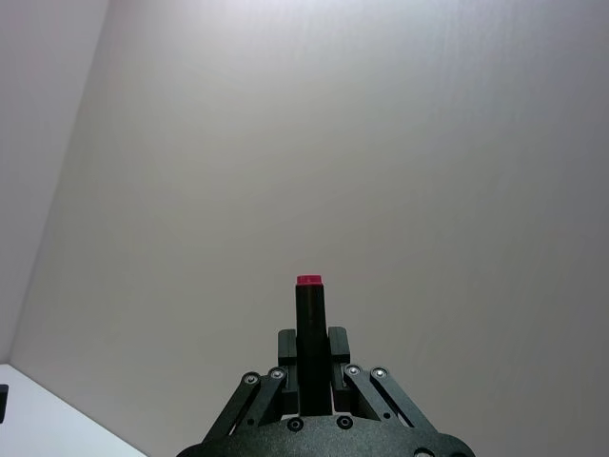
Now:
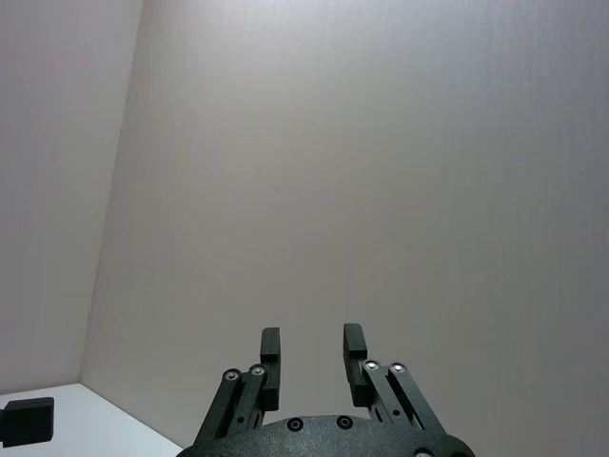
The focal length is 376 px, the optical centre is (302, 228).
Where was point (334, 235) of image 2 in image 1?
[282, 244]
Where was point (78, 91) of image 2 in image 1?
[37, 65]
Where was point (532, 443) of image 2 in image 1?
hidden
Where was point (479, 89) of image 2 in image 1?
[422, 130]
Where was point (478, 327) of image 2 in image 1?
[397, 340]
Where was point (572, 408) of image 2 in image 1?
[462, 413]
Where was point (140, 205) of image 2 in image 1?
[93, 189]
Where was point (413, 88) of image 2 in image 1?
[367, 119]
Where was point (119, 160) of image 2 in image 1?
[74, 140]
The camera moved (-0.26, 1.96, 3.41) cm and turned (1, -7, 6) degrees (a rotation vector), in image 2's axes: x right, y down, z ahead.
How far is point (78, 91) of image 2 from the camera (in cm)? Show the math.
Match in image 1: (37, 65)
Lens distortion: small
Corrected for the turn = (37, 65) rotated by (-1, 7, -6) degrees = (88, 108)
Shift in y = 108 - 91 = 17 px
Pixels from centre = 108 - 228 = -120 px
Depth = (focal length * move down - pixels from centre * move ahead) / shift = (376 * 1.96 - (-120) * 3.41) / 17 = (736.96 - (-409.2)) / 17 = 1146.16 / 17 = 67.4 cm
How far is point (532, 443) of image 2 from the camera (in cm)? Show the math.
Match in image 1: hidden, so can't triangulate
Depth: about 31.1 cm
